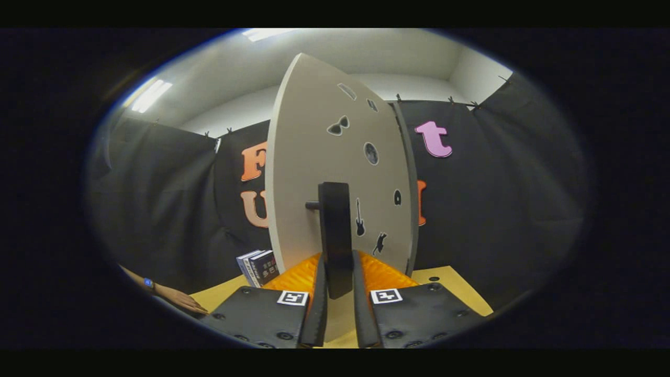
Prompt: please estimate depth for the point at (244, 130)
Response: Somewhere near 123.4cm.

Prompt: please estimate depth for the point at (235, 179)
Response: Somewhere near 112.7cm.

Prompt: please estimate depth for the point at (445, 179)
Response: Somewhere near 83.3cm.

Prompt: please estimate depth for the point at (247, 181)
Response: Somewhere near 110.5cm.

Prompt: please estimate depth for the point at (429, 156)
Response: Somewhere near 86.6cm.

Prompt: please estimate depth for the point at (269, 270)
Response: Somewhere near 74.5cm.

